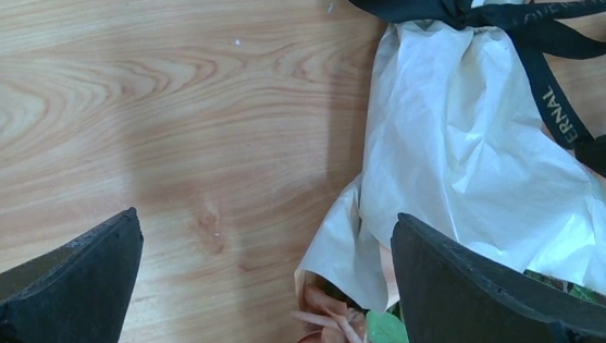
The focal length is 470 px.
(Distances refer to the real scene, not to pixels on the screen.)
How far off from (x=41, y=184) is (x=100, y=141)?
4.2 centimetres

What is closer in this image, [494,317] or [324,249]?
[494,317]

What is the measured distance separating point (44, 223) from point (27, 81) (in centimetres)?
8.3

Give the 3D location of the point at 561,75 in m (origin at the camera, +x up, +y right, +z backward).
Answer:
(0.069, 0.185, -0.348)

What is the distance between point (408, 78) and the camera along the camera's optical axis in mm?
257

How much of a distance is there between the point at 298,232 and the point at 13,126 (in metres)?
0.182

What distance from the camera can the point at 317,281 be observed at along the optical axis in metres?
0.248

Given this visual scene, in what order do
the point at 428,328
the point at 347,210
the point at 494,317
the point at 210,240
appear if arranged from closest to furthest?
the point at 494,317, the point at 428,328, the point at 347,210, the point at 210,240

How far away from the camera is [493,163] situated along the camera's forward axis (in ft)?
0.917

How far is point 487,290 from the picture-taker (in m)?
0.090

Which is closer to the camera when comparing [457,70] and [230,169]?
[457,70]

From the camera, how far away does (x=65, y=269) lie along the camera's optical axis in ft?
0.299

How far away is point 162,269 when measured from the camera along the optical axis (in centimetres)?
28.3

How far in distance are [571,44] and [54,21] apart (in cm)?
34.0

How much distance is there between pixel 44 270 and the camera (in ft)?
0.295

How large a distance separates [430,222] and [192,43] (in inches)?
6.77

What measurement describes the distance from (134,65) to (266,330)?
18.4 cm

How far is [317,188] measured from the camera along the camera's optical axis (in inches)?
12.03

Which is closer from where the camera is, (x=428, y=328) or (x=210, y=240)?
(x=428, y=328)

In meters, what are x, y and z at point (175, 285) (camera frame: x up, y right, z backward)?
(-0.070, -0.079, -0.286)

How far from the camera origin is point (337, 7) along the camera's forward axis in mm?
303

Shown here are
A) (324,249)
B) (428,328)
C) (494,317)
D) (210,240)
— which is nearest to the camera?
(494,317)

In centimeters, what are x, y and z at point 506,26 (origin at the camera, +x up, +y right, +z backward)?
(8.5, 11.9, -28.3)
